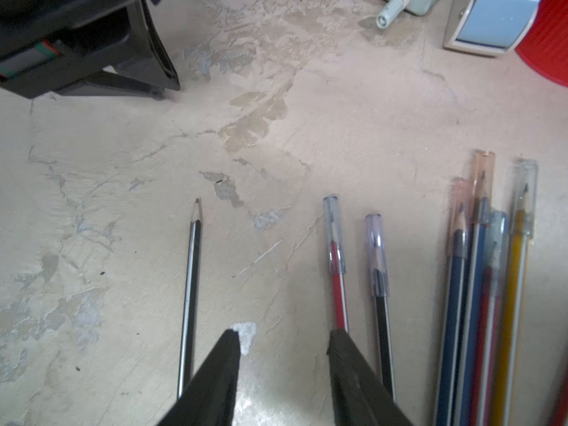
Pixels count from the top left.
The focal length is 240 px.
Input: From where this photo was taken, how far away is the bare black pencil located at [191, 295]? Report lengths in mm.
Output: 159 millimetres.
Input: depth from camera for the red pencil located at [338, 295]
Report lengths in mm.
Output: 147 millimetres.
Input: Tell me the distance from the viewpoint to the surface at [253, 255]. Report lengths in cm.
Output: 16.3 centimetres.
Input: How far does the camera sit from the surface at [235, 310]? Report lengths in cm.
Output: 15.5 centimetres.
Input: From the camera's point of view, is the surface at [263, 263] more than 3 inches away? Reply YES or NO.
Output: YES.
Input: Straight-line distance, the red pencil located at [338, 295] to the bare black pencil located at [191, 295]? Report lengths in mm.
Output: 96 millimetres.
